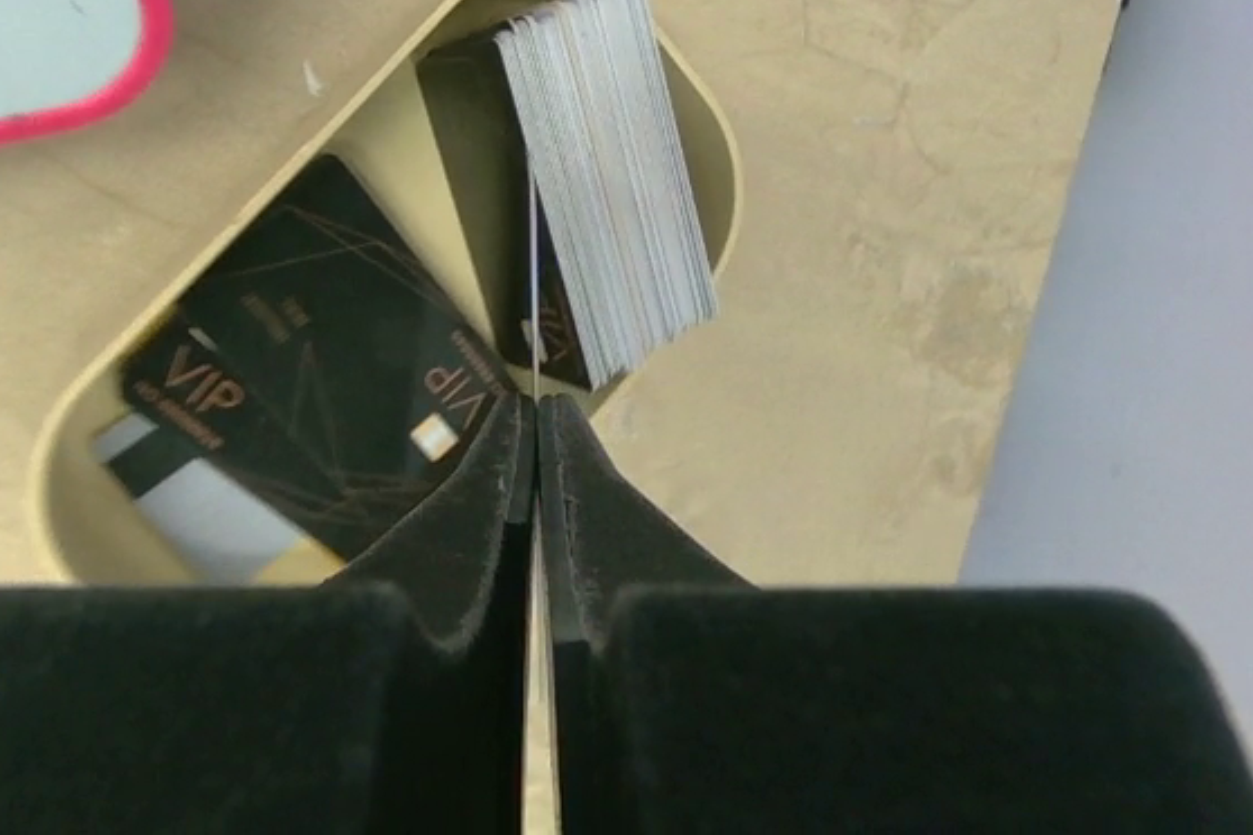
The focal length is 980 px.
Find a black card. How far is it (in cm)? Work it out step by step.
Position in the image: (358, 358)
Endpoints: (268, 409), (432, 280)
Size in the image = √((432 − 268)² + (409 − 280)²) = 209 px
Real size ≈ 5.4 cm
Distance = focal length × real size ÷ size in the image = 980 × 5.4 ÷ 209 = 25.3 cm
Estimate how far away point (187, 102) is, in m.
0.24
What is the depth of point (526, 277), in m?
0.27
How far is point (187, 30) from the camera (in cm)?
23.8
